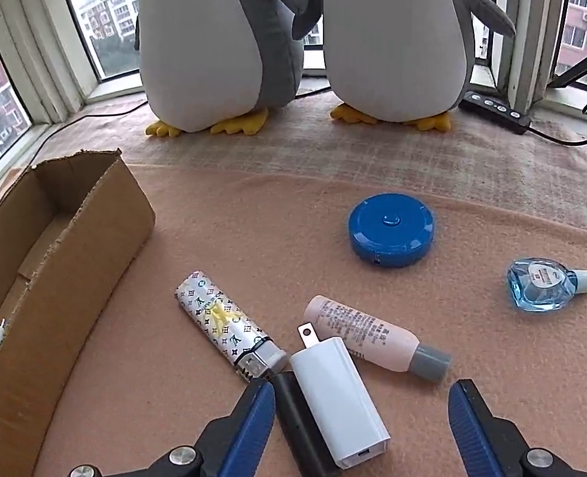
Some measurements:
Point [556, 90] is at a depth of 28 cm.
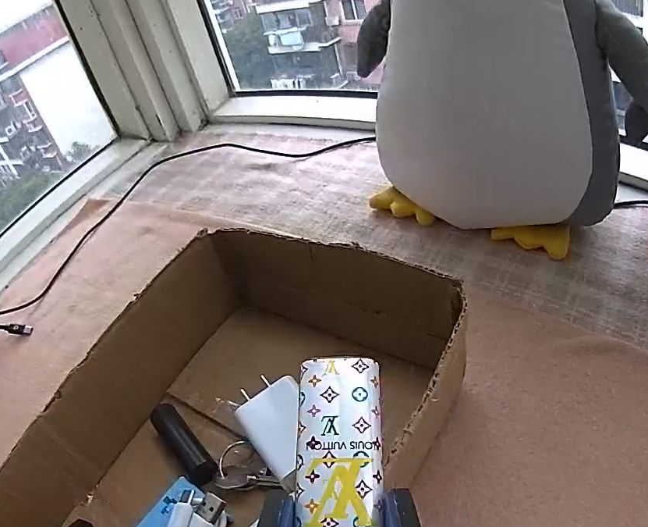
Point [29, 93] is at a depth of 48 cm.
